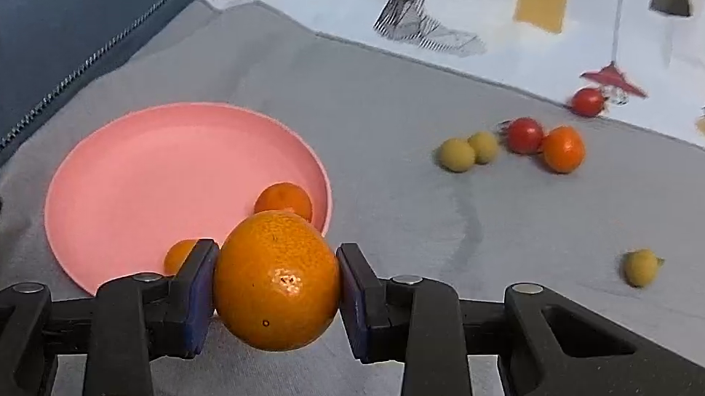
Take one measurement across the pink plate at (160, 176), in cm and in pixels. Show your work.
Real span ≈ 19.8 cm
Opposite edges: (44, 220), (312, 150)
Apparent span = √((312 − 44)² + (220 − 150)²) = 277 px
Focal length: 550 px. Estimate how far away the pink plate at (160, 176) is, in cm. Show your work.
Distance = focal length × real span / apparent span = 550 × 19.8 / 277 = 39.3 cm
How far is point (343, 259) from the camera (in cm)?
12.6
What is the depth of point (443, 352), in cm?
7.2
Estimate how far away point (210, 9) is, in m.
0.606
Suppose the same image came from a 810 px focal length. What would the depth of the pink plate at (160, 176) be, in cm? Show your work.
Distance = focal length × real span / apparent span = 810 × 19.8 / 277 = 57.9 cm
